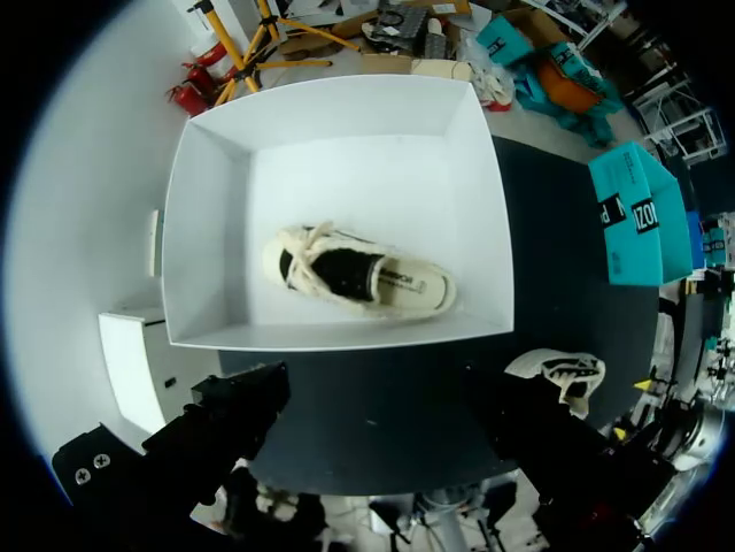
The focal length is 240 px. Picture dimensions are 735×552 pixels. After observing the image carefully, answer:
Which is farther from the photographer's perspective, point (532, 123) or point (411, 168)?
point (532, 123)

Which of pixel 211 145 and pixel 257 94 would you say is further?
pixel 211 145

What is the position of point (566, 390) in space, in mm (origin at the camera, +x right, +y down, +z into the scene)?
(301, 168, 264)

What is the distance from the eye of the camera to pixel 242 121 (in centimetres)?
25.2

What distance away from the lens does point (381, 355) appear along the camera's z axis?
1.135 ft

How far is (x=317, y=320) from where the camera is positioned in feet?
1.131

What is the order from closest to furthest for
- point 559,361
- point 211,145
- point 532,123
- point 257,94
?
point 257,94 → point 211,145 → point 559,361 → point 532,123

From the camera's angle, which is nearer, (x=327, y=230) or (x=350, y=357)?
(x=327, y=230)

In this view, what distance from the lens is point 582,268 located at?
1.146 ft

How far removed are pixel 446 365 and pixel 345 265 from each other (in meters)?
0.217

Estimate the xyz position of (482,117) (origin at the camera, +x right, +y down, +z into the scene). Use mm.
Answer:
(120, -183, 204)

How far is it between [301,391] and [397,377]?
15.4cm

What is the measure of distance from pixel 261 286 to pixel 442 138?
377 millimetres

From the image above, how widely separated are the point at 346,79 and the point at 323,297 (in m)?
0.257

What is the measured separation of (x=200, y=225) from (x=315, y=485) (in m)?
0.511

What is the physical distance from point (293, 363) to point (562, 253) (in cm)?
50.4

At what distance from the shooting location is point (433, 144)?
1.121 ft

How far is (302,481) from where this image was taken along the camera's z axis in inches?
13.77

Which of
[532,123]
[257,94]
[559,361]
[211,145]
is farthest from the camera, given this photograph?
[532,123]

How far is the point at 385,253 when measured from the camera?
27.6cm

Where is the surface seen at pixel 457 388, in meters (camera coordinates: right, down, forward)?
(0.132, 0.168, 0.346)

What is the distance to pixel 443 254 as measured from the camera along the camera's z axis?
34.4cm

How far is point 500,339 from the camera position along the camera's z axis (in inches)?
13.70
